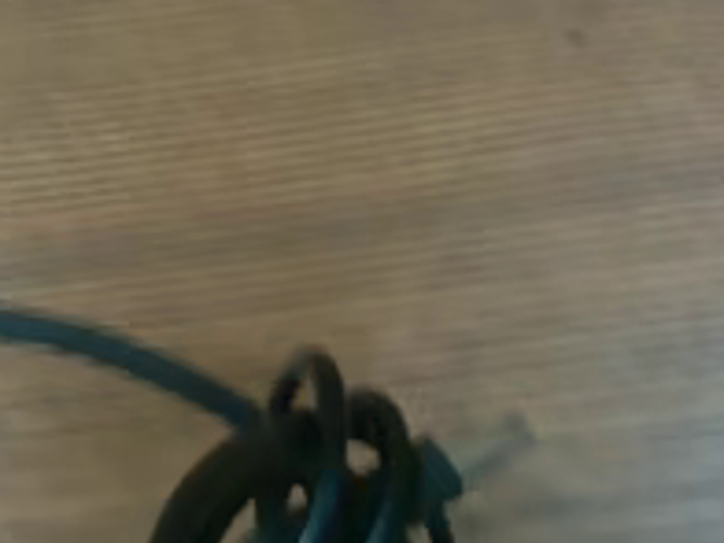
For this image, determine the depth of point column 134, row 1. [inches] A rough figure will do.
around 9 in
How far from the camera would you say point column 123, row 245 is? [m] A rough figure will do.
around 0.21 m
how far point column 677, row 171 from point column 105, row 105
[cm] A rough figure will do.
around 11 cm
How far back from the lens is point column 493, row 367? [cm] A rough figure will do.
around 22 cm
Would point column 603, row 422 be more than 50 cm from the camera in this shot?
no
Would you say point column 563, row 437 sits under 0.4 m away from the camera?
yes
